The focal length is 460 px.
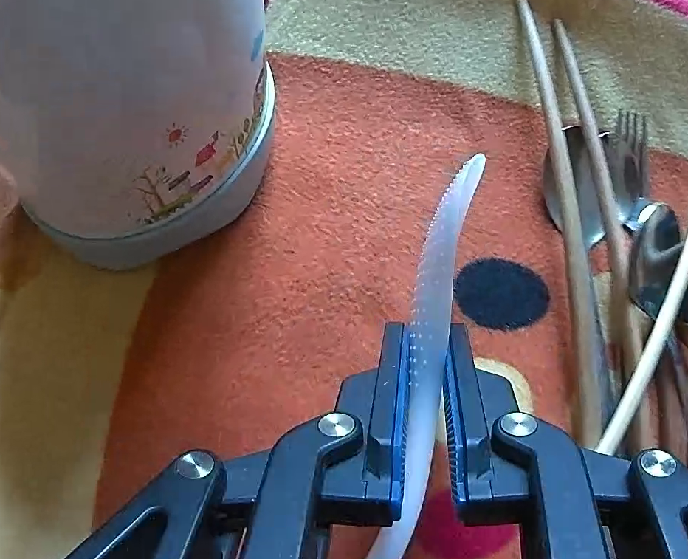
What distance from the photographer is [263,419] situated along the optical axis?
0.138 meters

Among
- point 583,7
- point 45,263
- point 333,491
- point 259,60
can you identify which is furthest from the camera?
point 583,7

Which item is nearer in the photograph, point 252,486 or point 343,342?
point 252,486

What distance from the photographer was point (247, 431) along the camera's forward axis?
136 millimetres

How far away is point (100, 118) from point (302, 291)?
86mm

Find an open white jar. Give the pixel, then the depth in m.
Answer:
(96, 58), 0.076 m

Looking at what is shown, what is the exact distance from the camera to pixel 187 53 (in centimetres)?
9.1

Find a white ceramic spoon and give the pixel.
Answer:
(439, 265)

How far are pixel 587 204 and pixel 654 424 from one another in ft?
0.314

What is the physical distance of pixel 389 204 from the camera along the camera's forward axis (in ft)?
0.546

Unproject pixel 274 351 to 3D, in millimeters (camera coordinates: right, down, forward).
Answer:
(-23, 23, 145)

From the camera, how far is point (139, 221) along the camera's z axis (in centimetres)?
12.6

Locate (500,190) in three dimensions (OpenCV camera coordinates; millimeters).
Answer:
(62, -35, 172)

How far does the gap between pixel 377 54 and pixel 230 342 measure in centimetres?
13.3

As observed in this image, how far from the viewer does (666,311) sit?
0.139 metres

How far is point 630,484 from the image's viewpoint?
64 millimetres

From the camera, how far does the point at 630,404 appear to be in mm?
132

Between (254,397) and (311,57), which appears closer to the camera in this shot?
(254,397)

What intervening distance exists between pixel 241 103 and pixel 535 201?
0.121 meters
